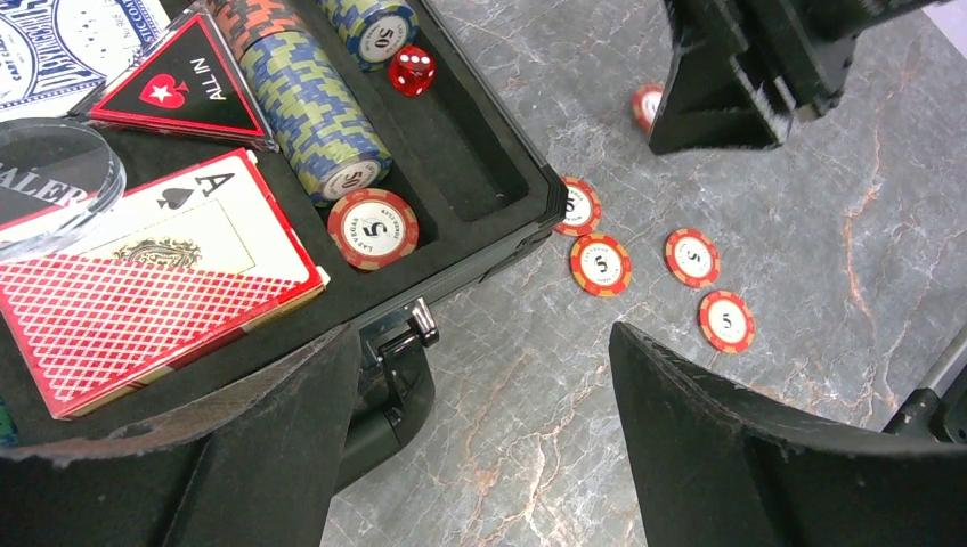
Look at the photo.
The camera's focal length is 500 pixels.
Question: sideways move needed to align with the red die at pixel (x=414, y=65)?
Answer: Left 3.5 cm

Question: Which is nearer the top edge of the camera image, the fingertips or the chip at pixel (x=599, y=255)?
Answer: The chip at pixel (x=599, y=255)

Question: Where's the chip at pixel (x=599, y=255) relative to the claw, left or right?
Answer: Right

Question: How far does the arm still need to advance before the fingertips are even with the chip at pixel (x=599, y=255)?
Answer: About 11.5 cm

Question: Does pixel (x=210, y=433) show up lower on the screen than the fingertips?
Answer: Yes

